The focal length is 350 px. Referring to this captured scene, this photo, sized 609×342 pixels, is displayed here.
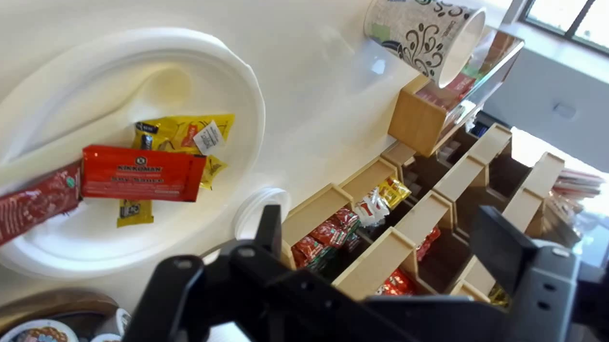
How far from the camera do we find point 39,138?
0.699 ft

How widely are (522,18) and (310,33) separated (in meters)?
2.71

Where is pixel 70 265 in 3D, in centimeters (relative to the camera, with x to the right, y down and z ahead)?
(-17.9, 7.2, 27.1)

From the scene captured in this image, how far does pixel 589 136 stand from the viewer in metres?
2.23

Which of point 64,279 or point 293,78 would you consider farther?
point 293,78

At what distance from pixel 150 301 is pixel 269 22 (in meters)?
0.27

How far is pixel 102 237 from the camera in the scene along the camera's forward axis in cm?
29.4

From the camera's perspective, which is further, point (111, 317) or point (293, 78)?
point (293, 78)

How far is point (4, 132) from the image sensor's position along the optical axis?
0.613 ft

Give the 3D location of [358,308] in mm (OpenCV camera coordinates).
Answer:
(12, 31, 80)

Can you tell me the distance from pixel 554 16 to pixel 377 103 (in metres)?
2.47

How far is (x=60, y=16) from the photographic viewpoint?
0.19m

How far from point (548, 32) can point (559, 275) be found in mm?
2925

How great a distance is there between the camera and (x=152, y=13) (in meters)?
0.23

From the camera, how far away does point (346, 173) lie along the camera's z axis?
66.2cm

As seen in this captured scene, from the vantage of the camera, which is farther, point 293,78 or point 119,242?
point 293,78

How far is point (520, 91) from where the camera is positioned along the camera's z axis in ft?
7.83

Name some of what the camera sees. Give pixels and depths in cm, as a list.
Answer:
- spoon (99, 131): 24.4 cm
